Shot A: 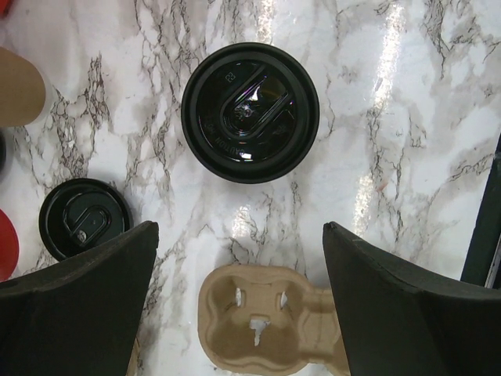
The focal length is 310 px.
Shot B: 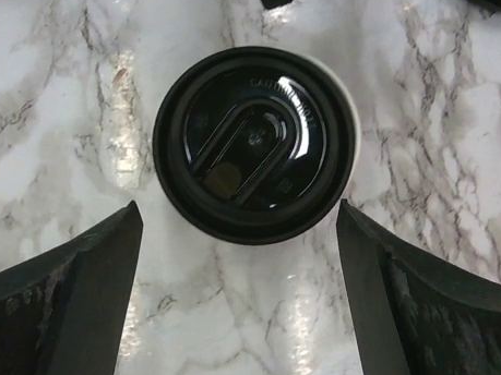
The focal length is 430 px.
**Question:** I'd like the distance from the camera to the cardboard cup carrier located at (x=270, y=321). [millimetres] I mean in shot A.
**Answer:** ~312 mm.

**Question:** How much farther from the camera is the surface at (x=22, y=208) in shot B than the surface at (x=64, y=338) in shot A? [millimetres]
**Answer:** 210 mm.

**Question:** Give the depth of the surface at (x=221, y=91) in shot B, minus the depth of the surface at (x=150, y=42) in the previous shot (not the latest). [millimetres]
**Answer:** -104 mm.

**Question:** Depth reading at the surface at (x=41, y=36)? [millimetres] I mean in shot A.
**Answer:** ~295 mm.

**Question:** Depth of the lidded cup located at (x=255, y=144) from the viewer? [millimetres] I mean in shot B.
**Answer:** ~180 mm.

